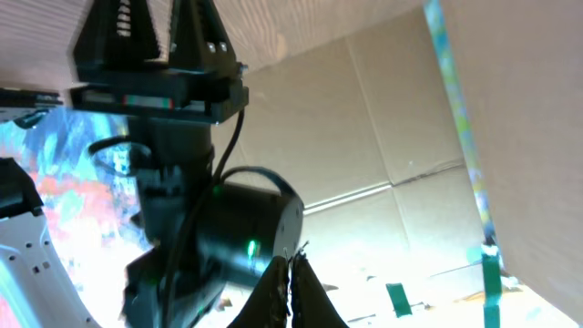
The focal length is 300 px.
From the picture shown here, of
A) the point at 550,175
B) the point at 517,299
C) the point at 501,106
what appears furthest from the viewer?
the point at 517,299

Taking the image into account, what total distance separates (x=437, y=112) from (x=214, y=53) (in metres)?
0.79

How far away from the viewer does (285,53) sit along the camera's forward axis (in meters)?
0.76

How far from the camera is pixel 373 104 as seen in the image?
831 millimetres

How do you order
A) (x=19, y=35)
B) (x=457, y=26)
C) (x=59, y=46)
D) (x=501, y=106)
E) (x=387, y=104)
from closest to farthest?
(x=19, y=35) → (x=59, y=46) → (x=501, y=106) → (x=457, y=26) → (x=387, y=104)

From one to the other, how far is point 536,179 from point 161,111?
0.70 meters

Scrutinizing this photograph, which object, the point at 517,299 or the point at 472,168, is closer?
the point at 472,168

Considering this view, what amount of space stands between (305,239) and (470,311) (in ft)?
1.86

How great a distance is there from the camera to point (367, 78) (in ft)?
2.70

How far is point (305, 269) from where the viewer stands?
3.16 inches

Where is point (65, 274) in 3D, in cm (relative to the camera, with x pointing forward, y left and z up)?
(36.3, 28.3, -13.7)

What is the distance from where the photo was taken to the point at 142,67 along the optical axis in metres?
0.20

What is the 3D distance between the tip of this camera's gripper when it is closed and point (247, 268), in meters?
0.11

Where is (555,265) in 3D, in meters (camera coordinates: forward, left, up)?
(0.621, -0.556, -0.214)

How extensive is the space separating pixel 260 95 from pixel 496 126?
0.60 m

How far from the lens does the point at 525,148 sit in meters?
0.59

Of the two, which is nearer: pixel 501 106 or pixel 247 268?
pixel 247 268

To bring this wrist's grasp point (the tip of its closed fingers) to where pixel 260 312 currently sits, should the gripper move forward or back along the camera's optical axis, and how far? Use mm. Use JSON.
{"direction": "back", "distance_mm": 35}

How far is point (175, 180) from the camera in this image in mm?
201

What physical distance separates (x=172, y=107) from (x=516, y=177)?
2.430 feet

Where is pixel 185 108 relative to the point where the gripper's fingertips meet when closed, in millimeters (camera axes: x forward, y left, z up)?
(78, 62, 66)

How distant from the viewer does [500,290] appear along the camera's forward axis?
898 mm

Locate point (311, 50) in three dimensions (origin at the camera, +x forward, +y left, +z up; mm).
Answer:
(823, -53, 317)

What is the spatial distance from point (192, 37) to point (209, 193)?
105mm

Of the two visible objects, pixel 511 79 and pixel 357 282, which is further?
pixel 357 282

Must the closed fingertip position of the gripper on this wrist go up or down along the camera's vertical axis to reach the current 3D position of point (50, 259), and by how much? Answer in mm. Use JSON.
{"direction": "down", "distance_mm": 80}

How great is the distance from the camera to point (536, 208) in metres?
0.61
